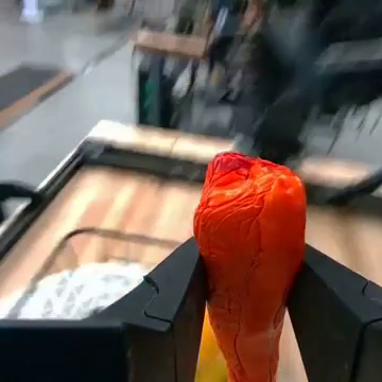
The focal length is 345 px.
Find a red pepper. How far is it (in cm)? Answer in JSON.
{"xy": [247, 254], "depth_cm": 8.4}
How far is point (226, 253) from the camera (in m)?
0.08
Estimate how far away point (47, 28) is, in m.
4.31
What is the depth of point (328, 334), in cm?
7.2
